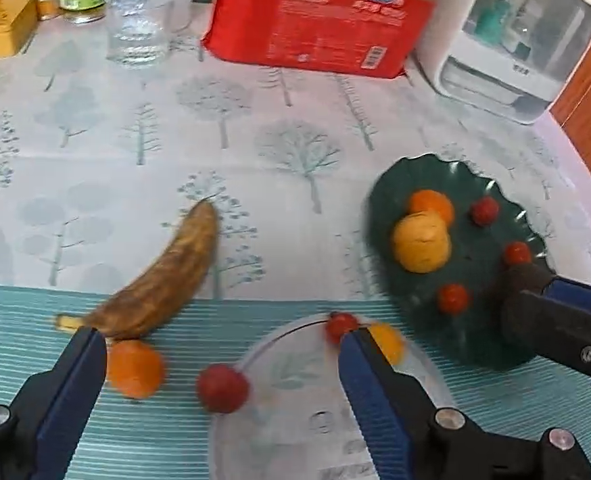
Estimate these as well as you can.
<question>Which is the more distant of point (82, 212) and point (413, 132)?</question>
<answer>point (413, 132)</answer>
<question>Which is the more distant of point (381, 70) and point (504, 293)?</question>
<answer>point (381, 70)</answer>
<question>Which is the more distant of point (19, 130) and point (516, 116)?</question>
<answer>point (516, 116)</answer>
<question>Find out if point (56, 86) is farther than 0.2 meters from the camera
Reply YES or NO.</question>
<answer>YES</answer>
<question>how far is point (504, 293) from point (19, 130) in real life</question>
<answer>about 0.505 meters</answer>
<question>Q: distance between point (82, 212) and point (516, 116)?</question>
<answer>about 0.678 meters</answer>
